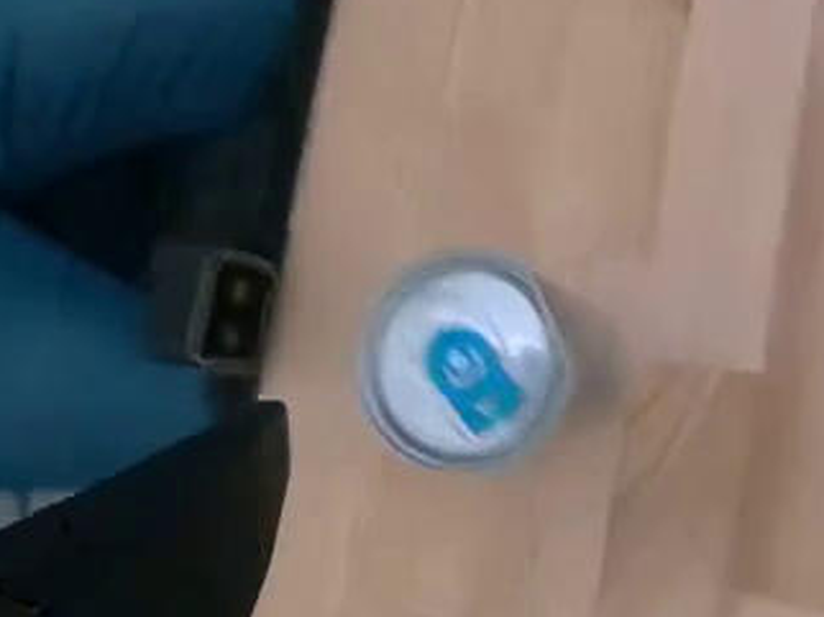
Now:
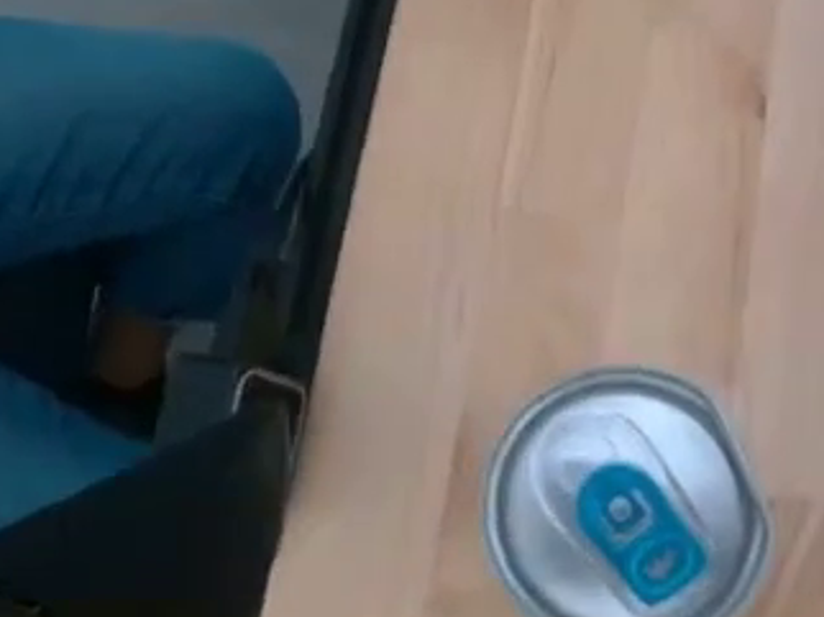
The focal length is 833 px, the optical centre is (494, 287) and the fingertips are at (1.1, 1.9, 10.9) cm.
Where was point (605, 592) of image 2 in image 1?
[446, 423]
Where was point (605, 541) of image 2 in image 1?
[446, 385]
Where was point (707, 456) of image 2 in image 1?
[526, 322]
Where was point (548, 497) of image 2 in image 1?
[407, 351]
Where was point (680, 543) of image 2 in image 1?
[503, 387]
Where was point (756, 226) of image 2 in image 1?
[675, 117]
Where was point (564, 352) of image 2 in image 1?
[501, 232]
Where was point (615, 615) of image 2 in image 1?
[452, 439]
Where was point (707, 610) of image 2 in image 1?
[520, 437]
